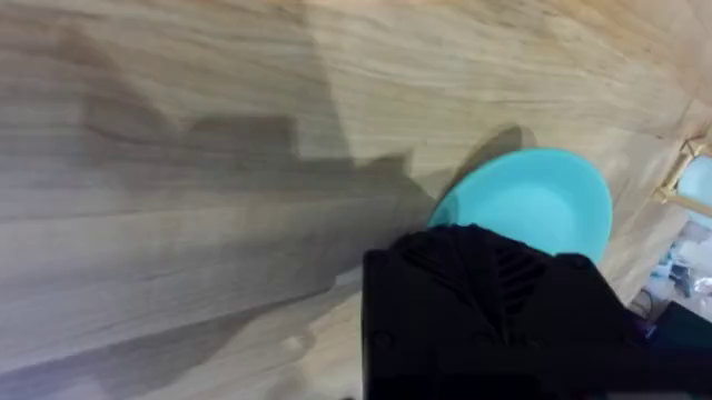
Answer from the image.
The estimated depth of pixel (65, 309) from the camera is 0.108 meters.
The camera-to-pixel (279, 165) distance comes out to 0.129 meters.
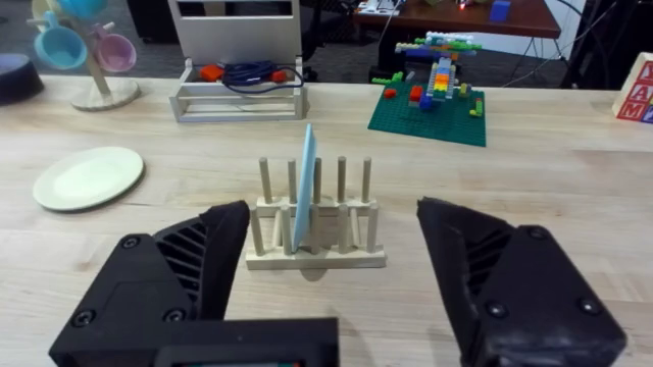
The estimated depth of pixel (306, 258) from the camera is 0.337 meters.
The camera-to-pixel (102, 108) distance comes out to 0.570 meters.
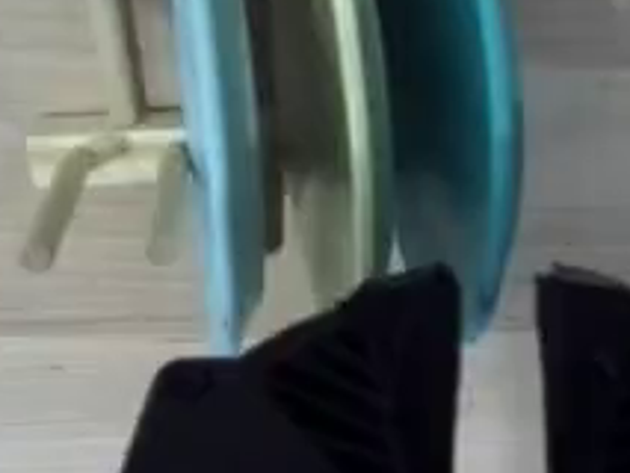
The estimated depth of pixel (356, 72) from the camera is 0.203 meters.
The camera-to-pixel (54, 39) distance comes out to 0.303 meters.
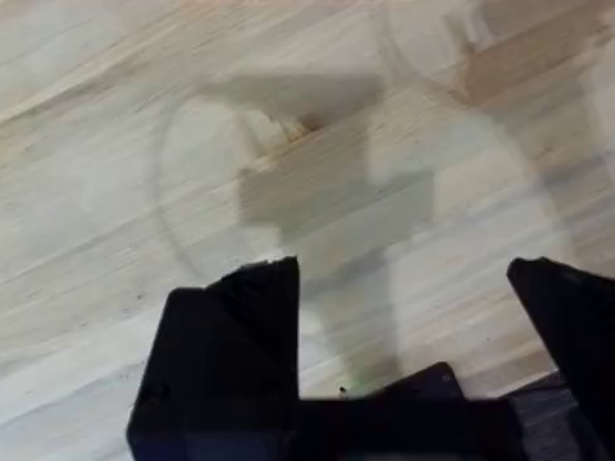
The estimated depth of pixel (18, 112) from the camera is 0.448 meters.
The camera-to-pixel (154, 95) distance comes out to 0.452 meters.
